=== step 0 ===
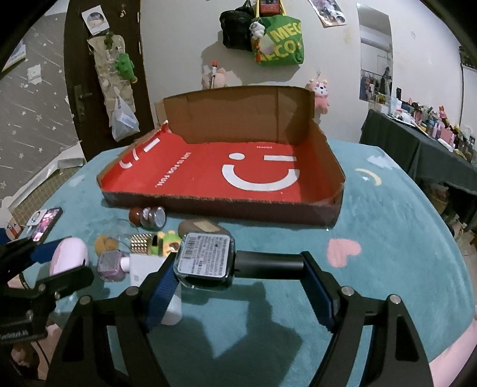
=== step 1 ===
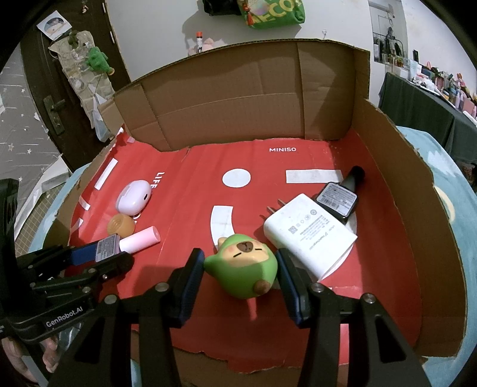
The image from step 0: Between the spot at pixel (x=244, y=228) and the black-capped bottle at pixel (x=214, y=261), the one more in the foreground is the black-capped bottle at pixel (x=214, y=261).
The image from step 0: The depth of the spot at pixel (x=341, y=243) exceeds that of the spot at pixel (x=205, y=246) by 3.2 inches.
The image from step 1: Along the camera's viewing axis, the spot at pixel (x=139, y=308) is 2.5 inches out.
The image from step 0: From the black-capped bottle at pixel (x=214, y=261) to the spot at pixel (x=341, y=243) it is 6.3 inches.
